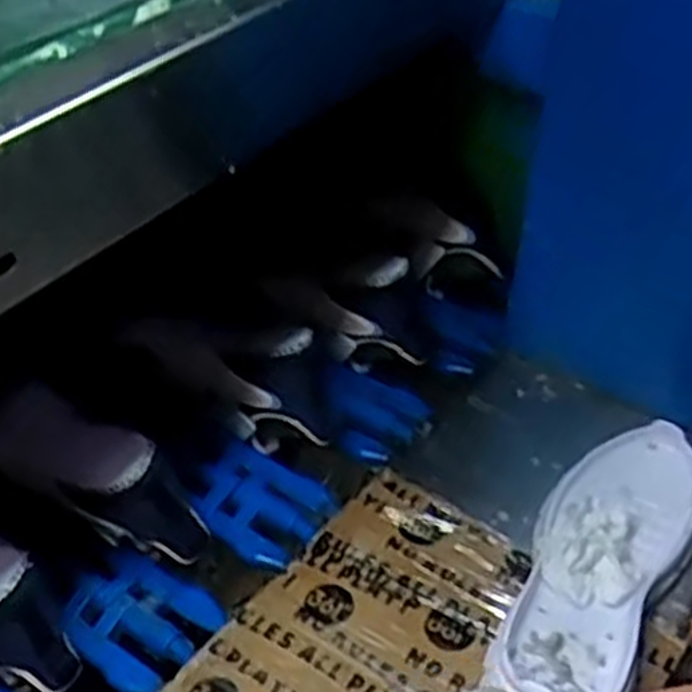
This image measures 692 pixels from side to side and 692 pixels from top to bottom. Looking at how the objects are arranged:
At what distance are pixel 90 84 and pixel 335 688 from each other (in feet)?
1.316

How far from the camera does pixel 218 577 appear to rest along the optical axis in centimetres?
72.5

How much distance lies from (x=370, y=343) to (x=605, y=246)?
0.260 meters

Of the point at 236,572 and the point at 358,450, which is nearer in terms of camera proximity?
the point at 236,572

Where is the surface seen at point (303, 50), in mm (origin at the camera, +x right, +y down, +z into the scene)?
(-34, -228, 775)

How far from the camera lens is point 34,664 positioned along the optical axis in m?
0.625

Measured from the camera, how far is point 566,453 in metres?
0.811

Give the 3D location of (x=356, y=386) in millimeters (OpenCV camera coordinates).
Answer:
(10, 37, 894)

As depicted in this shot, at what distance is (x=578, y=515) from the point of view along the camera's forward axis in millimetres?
714

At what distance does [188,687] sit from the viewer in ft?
2.042

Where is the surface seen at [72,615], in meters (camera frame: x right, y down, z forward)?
(-0.199, 0.196, 0.700)

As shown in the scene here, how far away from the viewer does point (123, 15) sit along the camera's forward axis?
0.501 meters

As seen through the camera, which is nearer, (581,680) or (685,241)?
(581,680)

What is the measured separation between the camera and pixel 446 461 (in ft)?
2.610

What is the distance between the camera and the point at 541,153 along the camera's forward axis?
87.5 cm

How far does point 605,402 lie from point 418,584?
0.259 meters

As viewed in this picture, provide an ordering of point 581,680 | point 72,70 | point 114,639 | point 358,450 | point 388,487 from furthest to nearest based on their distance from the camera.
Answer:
1. point 358,450
2. point 388,487
3. point 114,639
4. point 581,680
5. point 72,70

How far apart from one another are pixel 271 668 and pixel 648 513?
302 millimetres

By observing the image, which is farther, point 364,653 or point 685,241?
point 685,241

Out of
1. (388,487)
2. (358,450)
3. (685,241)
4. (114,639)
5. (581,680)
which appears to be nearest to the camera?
(581,680)

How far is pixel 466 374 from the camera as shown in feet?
3.056

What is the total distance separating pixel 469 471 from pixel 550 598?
150 mm
